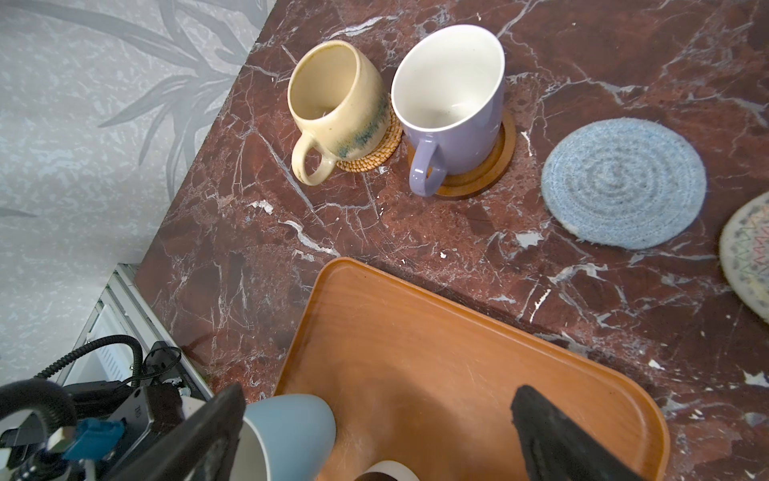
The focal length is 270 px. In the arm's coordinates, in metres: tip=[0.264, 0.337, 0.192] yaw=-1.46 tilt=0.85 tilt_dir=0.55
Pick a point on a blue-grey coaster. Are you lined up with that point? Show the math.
Blue-grey coaster: at (623, 172)
Where the gripper would land if lowered vertically: (455, 352)
Error right in the image ≈ 0.148 m
Error up in the image ≈ 0.135 m
Image right, in the arm's axes = (cos(yaw), sin(yaw)) = (cos(-1.46), sin(-1.46)) = (0.111, -0.994)
Image up, in the arm's axes = (-sin(yaw), cos(yaw)) = (0.994, 0.111)
Move = error right × image right + error up × image up = 0.148 × (0.111, -0.994) + 0.135 × (0.994, 0.111) = (0.151, -0.132) m
New position = tip + move = (0.264, 0.337) + (0.151, -0.132) = (0.415, 0.205) m
Distance to move = √(0.151² + (-0.132)²) = 0.201 m
Lined up (within 0.02 m)? 0.201 ≥ 0.02, so no
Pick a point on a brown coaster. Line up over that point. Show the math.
Brown coaster: at (463, 186)
Where the gripper would land if lowered vertically: (455, 352)
Error right in the image ≈ 0.022 m
Error up in the image ≈ 0.149 m
Image right, in the arm's axes = (cos(yaw), sin(yaw)) = (cos(-1.46), sin(-1.46)) = (0.111, -0.994)
Image up, in the arm's axes = (-sin(yaw), cos(yaw)) = (0.994, 0.111)
Move = error right × image right + error up × image up = 0.022 × (0.111, -0.994) + 0.149 × (0.994, 0.111) = (0.151, -0.005) m
New position = tip + move = (0.264, 0.337) + (0.151, -0.005) = (0.415, 0.332) m
Distance to move = √(0.151² + (-0.005)²) = 0.151 m
Lined up before moving (within 0.02 m)? 0.151 ≥ 0.02, so no
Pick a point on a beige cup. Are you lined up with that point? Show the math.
Beige cup: at (329, 91)
Where the gripper would land if lowered vertically: (455, 352)
Error right in the image ≈ -0.111 m
Error up in the image ≈ 0.270 m
Image right, in the arm's axes = (cos(yaw), sin(yaw)) = (cos(-1.46), sin(-1.46)) = (0.111, -0.994)
Image up, in the arm's axes = (-sin(yaw), cos(yaw)) = (0.994, 0.111)
Move = error right × image right + error up × image up = -0.111 × (0.111, -0.994) + 0.270 × (0.994, 0.111) = (0.256, 0.140) m
New position = tip + move = (0.264, 0.337) + (0.256, 0.140) = (0.520, 0.477) m
Distance to move = √(0.256² + 0.140²) = 0.292 m
Lined up (within 0.02 m)? 0.292 ≥ 0.02, so no
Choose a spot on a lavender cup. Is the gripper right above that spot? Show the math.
Lavender cup: at (447, 82)
Where the gripper would land if lowered vertically: (455, 352)
Error right in the image ≈ 0.020 m (measured parallel to the ground, though from here the point appears left of the landing spot)
Error up in the image ≈ 0.229 m
Image right, in the arm's axes = (cos(yaw), sin(yaw)) = (cos(-1.46), sin(-1.46)) = (0.111, -0.994)
Image up, in the arm's axes = (-sin(yaw), cos(yaw)) = (0.994, 0.111)
Move = error right × image right + error up × image up = 0.020 × (0.111, -0.994) + 0.229 × (0.994, 0.111) = (0.230, 0.006) m
New position = tip + move = (0.264, 0.337) + (0.230, 0.006) = (0.494, 0.343) m
Distance to move = √(0.230² + 0.006²) = 0.230 m
Lined up (within 0.02 m)? 0.230 ≥ 0.02, so no
